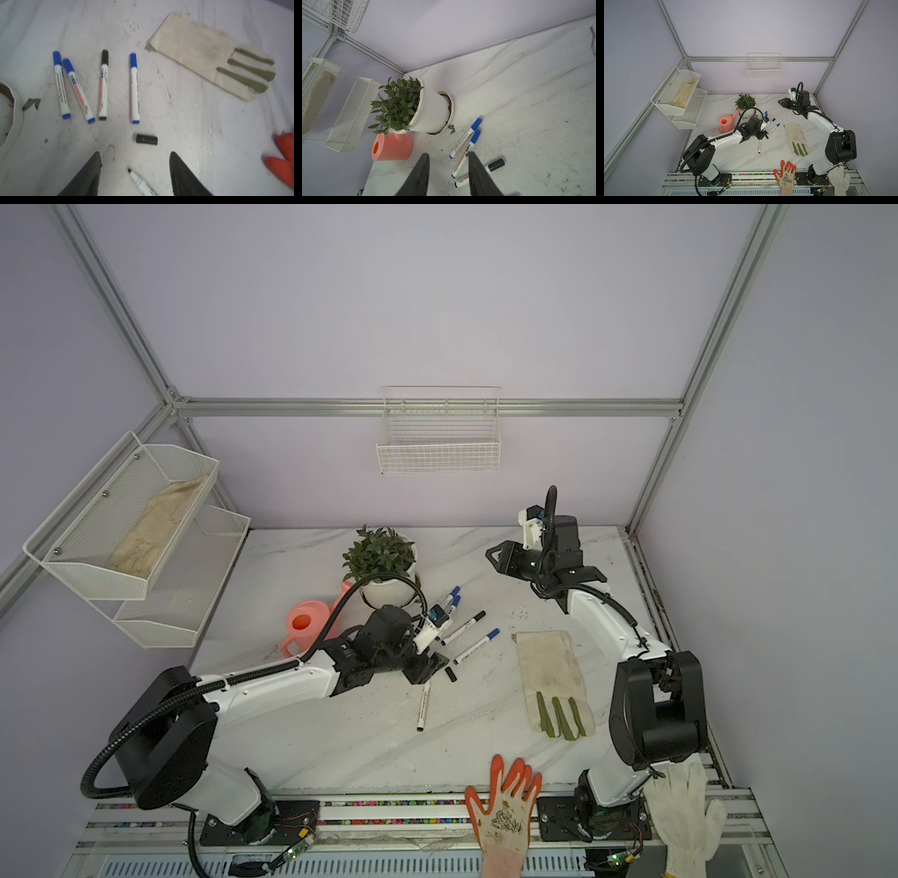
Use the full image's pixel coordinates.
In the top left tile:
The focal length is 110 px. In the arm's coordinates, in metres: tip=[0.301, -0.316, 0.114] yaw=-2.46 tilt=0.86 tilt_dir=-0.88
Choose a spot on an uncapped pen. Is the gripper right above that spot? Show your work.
Uncapped pen: at (140, 182)
Where the gripper would land: (136, 152)
Error right in the image ≈ 0.007 m
Error up in the image ≈ -0.038 m
Image right, in the arm's axes = (cos(yaw), sin(yaw)) = (cos(-2.46), sin(-2.46)) = (-0.777, -0.630)
Image up, in the arm's axes = (-sin(yaw), cos(yaw)) = (0.630, -0.777)
Move = error right × image right + error up × image up = 0.007 × (-0.777, -0.630) + (-0.038) × (0.630, -0.777) = (-0.029, 0.025) m
Goal = tip + move = (0.301, -0.316) + (-0.029, 0.025) = (0.272, -0.291) m
Length of the move = √((-0.029)² + 0.025²) = 0.038 m
Lined up (within 0.02 m)? 0.038 ≥ 0.02, so no
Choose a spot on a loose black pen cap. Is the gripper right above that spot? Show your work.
Loose black pen cap: at (147, 139)
Where the gripper would land: (136, 152)
Error right in the image ≈ 0.019 m
Error up in the image ≈ 0.018 m
Image right, in the arm's axes = (cos(yaw), sin(yaw)) = (cos(-2.46), sin(-2.46)) = (-0.777, -0.630)
Image up, in the arm's axes = (-sin(yaw), cos(yaw)) = (0.630, -0.777)
Move = error right × image right + error up × image up = 0.019 × (-0.777, -0.630) + 0.018 × (0.630, -0.777) = (-0.003, -0.026) m
Goal = tip + move = (0.301, -0.316) + (-0.003, -0.026) = (0.298, -0.342) m
Length of the move = √((-0.003)² + (-0.026)²) = 0.026 m
Lined up (within 0.02 m)? 0.026 ≥ 0.02, so no
